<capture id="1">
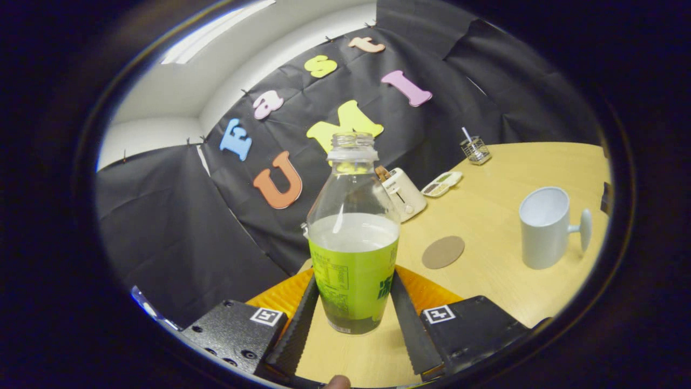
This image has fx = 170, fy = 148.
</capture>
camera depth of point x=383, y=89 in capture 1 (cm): 74
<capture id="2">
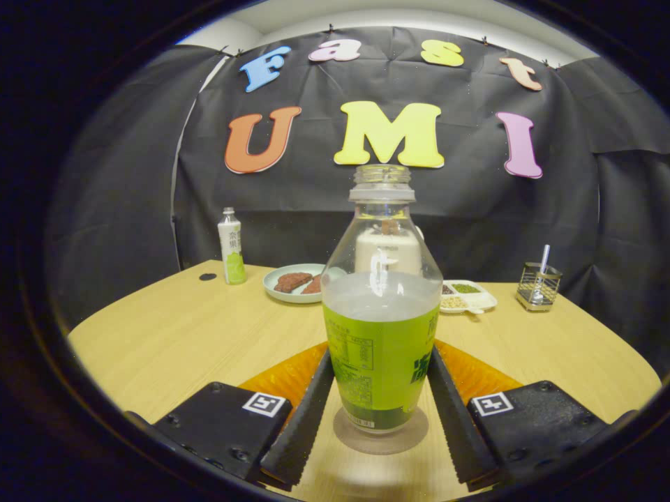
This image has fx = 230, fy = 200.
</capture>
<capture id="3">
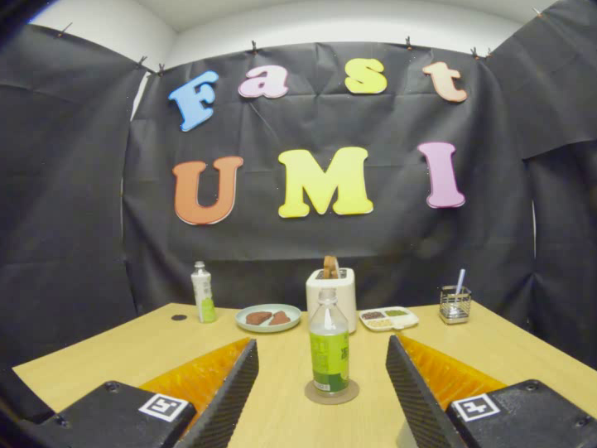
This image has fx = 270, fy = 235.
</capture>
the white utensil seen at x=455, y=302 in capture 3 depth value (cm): 60
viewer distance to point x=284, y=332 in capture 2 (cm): 34
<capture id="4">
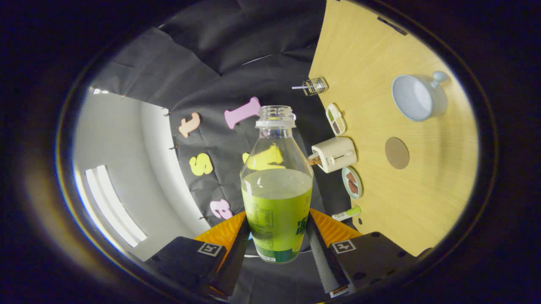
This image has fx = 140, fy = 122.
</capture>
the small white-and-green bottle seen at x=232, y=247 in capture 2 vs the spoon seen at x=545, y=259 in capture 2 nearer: spoon
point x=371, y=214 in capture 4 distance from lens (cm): 52
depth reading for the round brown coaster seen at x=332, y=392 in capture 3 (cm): 34
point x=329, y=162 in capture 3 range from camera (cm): 98
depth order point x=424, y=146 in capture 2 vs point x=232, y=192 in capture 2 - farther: point x=232, y=192 in capture 2
